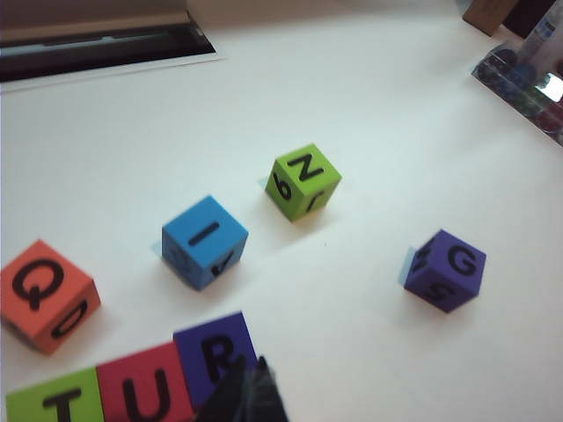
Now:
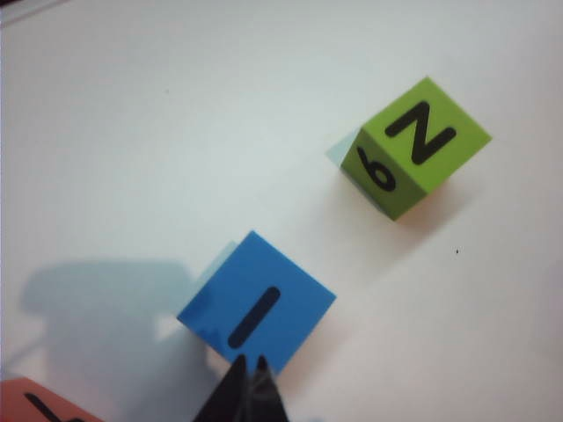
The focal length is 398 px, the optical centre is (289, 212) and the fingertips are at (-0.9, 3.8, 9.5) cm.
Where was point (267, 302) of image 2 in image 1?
[211, 228]
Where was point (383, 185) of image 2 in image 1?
[285, 196]
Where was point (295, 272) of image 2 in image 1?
[229, 217]
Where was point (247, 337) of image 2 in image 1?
[199, 242]
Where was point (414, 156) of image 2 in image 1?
[301, 177]
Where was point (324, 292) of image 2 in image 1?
[243, 230]
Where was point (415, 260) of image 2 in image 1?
[301, 245]
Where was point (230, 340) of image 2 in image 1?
[189, 242]
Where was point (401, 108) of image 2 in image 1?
[297, 154]
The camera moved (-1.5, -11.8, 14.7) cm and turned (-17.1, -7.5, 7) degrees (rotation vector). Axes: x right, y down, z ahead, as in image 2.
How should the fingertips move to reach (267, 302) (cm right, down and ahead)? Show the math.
In image 1: (211, 228)
Lens distortion: small
Corrected for the turn = (211, 228) rotated by (17.1, 7.5, -7) degrees = (258, 114)
Shift in y = 114 - 302 = -188 px
Pixels from centre = 114 - 212 = -98 px
Depth = (focal length * move down - pixels from centre * move ahead) / shift = (398 * (-11.8) - (-98) * 14.7) / (-188) = (-4696.4 - (-1440.6)) / (-188) = -3255.8 / (-188) = 17.3 cm
Right of the camera = (x - centre x) * depth / focal length = (267 - 289) * 17.3 / 398 = -1.0 cm
Down from the camera = (y - centre y) * depth / focal length = (302 - 212) * 17.3 / 398 = 3.9 cm
From the fingertips = (right, down, depth) - fingertips = (-1.0, 3.9, 17.3) - (-0.9, 3.8, 9.5) = (-0.1, 0.1, 7.8) cm
Is that point where the fingertips would close? no
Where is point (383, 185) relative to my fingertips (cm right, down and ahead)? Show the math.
In image 1: (285, 196)
Lens distortion: small
Corrected for the turn = (285, 196) rotated by (17.1, 7.5, -7) degrees = (329, 69)
Shift in y = 69 - 185 = -116 px
Pixels from centre = 69 - 212 = -143 px
Depth = (focal length * move down - pixels from centre * move ahead) / shift = (398 * (-11.8) - (-143) * 14.7) / (-116) = (-4696.4 - (-2102.1)) / (-116) = -2594.3 / (-116) = 22.4 cm
Right of the camera = (x - centre x) * depth / focal length = (383 - 289) * 22.4 / 398 = 5.3 cm
Down from the camera = (y - centre y) * depth / focal length = (185 - 212) * 22.4 / 398 = -1.5 cm
From the fingertips = (right, down, depth) - fingertips = (5.3, -1.5, 22.4) - (-0.9, 3.8, 9.5) = (6.2, -5.3, 12.9) cm
Is that point where the fingertips would close? no
